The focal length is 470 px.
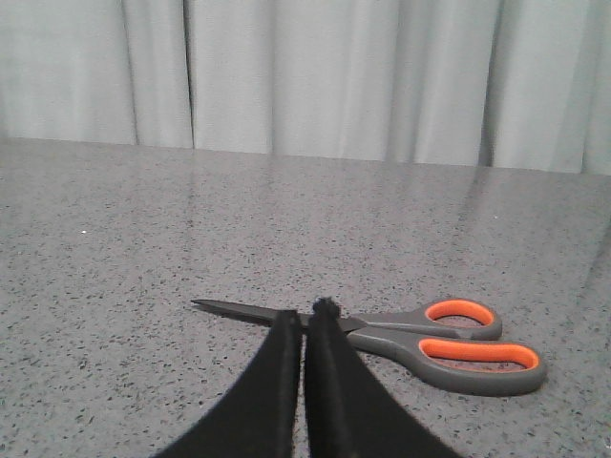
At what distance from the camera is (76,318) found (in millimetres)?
274

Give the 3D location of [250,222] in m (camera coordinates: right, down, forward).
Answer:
(-0.050, 0.012, 0.423)

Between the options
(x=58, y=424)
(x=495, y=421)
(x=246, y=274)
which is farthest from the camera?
(x=246, y=274)

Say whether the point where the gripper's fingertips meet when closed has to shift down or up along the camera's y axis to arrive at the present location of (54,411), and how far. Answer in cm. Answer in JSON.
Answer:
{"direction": "down", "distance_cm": 5.7}

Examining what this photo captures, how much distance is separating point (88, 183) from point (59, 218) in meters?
0.090

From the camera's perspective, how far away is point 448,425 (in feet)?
0.728

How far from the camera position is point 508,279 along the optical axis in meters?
0.361

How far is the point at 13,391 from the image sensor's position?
220mm

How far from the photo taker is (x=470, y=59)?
24.21 inches

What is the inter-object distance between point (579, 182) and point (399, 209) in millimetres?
304

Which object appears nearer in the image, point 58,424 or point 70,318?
point 58,424

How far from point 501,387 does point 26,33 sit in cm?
62.3

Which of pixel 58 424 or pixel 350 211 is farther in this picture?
pixel 350 211

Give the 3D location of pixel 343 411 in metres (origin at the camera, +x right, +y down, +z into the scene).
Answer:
(0.006, 0.031, 0.072)

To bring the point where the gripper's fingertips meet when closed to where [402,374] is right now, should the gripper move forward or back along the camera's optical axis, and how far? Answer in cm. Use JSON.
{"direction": "forward", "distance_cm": 13.7}

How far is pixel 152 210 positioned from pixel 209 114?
0.729ft

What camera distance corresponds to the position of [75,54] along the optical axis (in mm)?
578

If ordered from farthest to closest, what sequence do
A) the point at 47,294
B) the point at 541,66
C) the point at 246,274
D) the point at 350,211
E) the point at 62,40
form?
the point at 541,66 > the point at 62,40 > the point at 350,211 > the point at 246,274 > the point at 47,294

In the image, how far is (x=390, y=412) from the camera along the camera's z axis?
7.2 centimetres

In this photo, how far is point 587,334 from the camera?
301 millimetres

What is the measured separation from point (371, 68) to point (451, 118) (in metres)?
0.132

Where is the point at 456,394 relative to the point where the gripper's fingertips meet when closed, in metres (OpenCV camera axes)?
(0.077, 0.061, 0.126)

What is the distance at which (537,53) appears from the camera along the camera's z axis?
0.619 m

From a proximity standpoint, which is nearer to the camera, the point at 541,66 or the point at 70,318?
the point at 70,318

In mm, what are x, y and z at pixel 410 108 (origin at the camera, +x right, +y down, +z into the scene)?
(145, -140, 651)

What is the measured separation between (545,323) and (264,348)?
0.276m

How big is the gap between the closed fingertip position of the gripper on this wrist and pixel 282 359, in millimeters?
29
